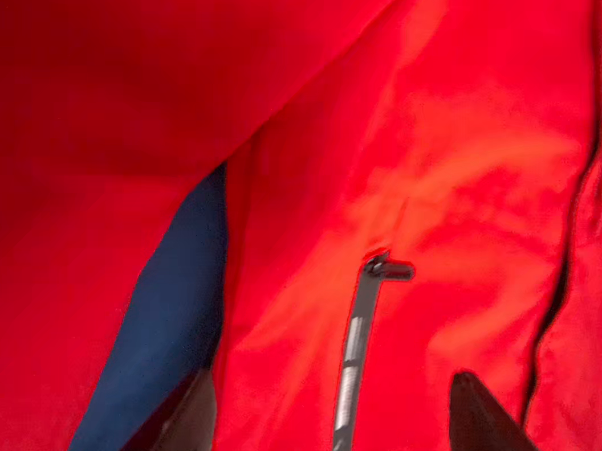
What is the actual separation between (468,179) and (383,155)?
0.214 ft

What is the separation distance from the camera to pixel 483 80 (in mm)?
188

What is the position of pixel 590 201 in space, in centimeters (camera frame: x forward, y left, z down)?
(25.4, -20.5, -1.6)

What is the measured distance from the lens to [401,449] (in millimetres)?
232

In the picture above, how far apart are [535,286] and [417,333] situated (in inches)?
3.67

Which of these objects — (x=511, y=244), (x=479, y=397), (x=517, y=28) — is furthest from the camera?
(x=511, y=244)

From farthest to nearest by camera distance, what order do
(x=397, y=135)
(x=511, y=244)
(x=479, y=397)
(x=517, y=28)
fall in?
(x=511, y=244)
(x=517, y=28)
(x=397, y=135)
(x=479, y=397)

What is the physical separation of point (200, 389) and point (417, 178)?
133 mm

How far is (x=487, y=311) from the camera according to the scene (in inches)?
9.17

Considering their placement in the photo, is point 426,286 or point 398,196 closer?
point 398,196

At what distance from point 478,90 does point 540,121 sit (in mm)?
58

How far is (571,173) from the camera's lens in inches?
9.48

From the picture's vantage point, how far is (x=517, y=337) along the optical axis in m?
0.25

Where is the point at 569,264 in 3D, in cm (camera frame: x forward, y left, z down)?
(25.7, -18.8, 2.5)

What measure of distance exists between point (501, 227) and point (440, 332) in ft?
0.23

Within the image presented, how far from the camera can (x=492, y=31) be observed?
0.19 metres

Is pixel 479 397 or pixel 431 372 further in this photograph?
pixel 431 372

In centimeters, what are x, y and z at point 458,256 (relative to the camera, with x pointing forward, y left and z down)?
(21.6, -9.1, 1.6)

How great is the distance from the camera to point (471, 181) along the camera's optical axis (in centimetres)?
20.3

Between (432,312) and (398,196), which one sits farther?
(432,312)

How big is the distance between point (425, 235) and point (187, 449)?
154 millimetres

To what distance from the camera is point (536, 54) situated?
20.6 cm

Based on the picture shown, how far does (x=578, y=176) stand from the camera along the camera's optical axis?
9.62 inches
